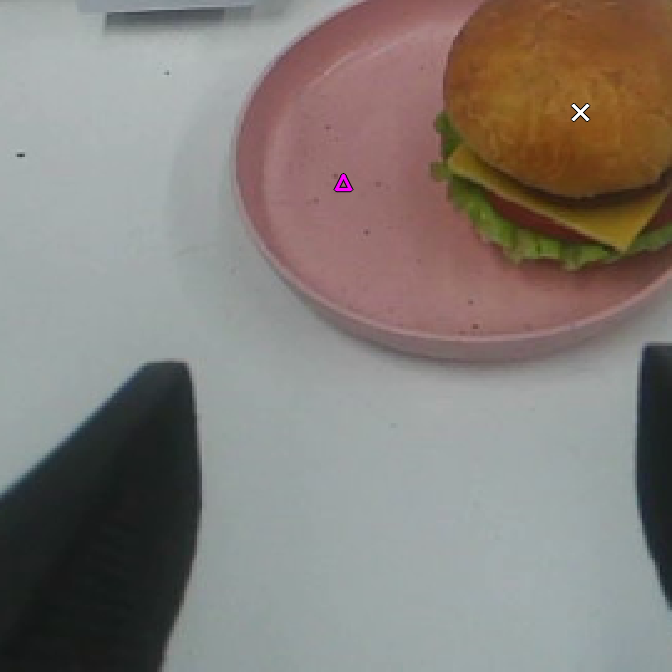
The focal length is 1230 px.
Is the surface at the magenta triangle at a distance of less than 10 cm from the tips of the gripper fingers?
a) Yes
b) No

b)

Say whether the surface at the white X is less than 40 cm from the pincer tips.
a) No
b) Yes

b)

